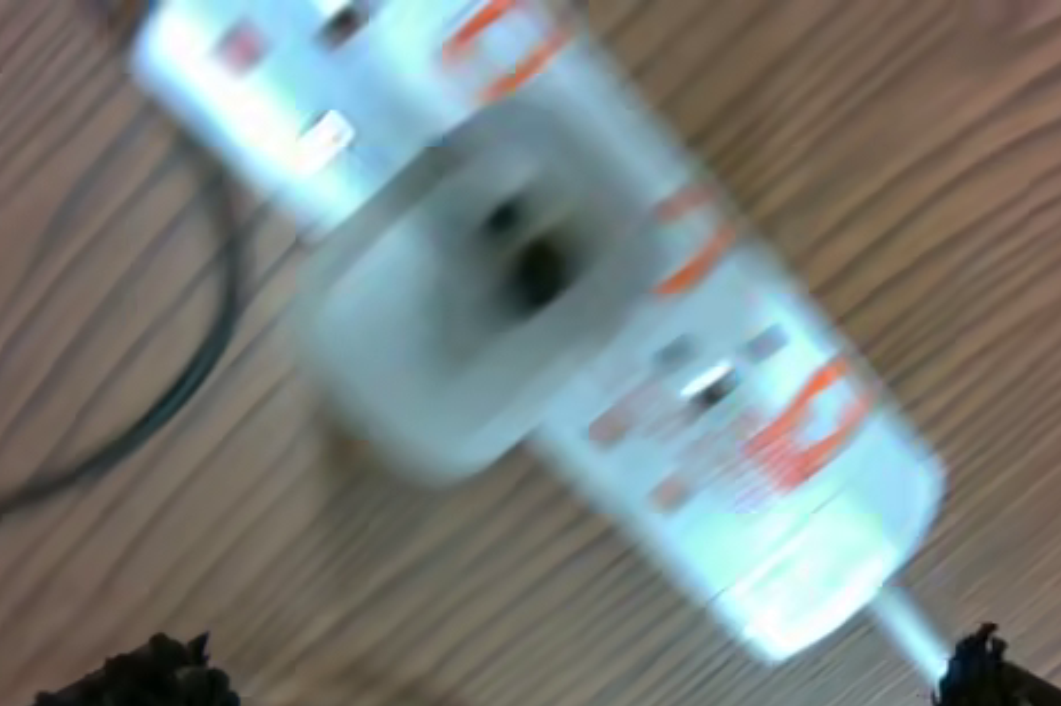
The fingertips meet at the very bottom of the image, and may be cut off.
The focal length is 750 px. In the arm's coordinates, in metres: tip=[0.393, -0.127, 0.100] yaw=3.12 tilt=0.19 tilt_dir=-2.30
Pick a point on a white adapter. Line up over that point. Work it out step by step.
White adapter: pixel (551, 306)
Going straight down, the gripper lands at: (539, 460)
Gap right in the picture ≈ 0.000 m
Gap up in the picture ≈ 0.041 m
Picture right, in the arm's axes = (cos(yaw), sin(yaw)) = (cos(3.12), sin(3.12)) = (-1.000, 0.022)
Picture up, in the arm's axes = (-sin(yaw), cos(yaw)) = (-0.022, -1.000)
Move = gap right * picture right + gap up * picture up = 0.000 * (-1.000, 0.022) + 0.041 * (-0.022, -1.000) = (-0.001, -0.041) m
Target = tip + move = (0.393, -0.127) + (-0.001, -0.041) = (0.392, -0.168) m
Length of the move = sqrt((-0.001)^2 + (-0.041)^2) = 0.041 m
Lined up before moving (within 0.02 m)? 0.041 >= 0.02, so no
